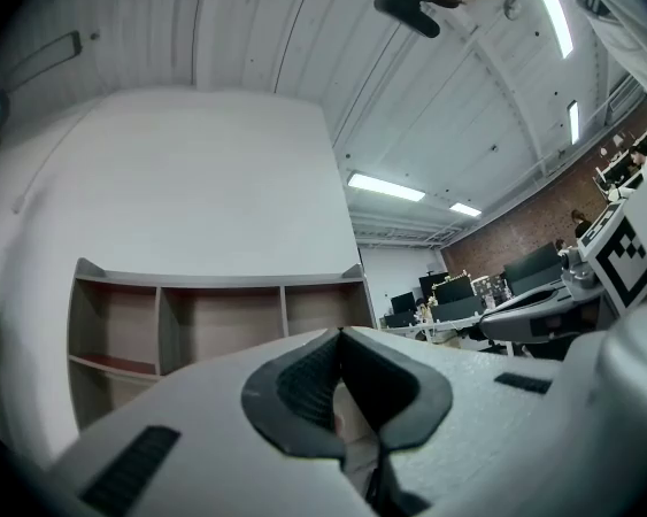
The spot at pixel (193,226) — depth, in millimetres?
534 millimetres

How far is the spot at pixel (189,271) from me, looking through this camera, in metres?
0.484 metres

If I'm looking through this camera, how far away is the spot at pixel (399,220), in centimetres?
329.9 centimetres

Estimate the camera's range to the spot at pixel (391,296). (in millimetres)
4026 millimetres

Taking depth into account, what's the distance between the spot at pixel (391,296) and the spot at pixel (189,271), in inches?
165.4 inches

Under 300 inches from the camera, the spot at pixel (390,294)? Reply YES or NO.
YES

